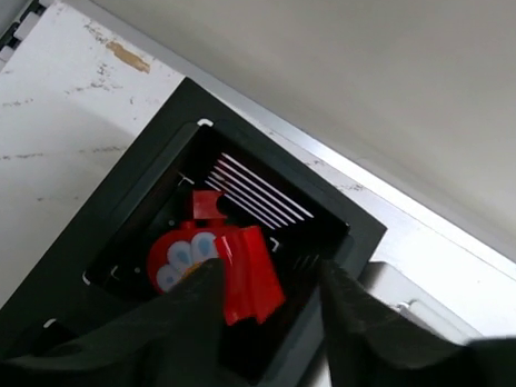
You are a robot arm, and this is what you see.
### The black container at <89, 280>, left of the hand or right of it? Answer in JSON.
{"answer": "left"}

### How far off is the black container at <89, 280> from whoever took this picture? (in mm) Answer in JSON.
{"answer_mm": 155}

